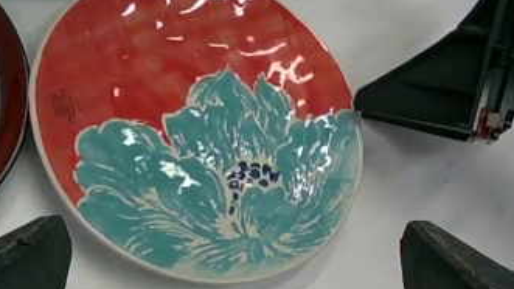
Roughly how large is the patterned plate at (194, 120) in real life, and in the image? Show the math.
Real size ≈ 21.3 cm
Edge pixels: (73, 3), (319, 249)
Size in pixels = √((319 - 73)² + (249 - 3)²) = 348 px
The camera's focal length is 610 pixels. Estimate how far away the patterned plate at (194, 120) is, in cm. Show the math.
Distance from the camera = focal length × real size / size in pixels = 610 × 21.3 / 348 = 37.3 cm
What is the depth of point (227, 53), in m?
0.42
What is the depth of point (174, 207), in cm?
36.4
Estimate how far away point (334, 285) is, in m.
0.40
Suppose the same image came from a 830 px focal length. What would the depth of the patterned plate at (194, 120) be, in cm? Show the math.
Distance from the camera = focal length × real size / size in pixels = 830 × 21.3 / 348 = 50.8 cm
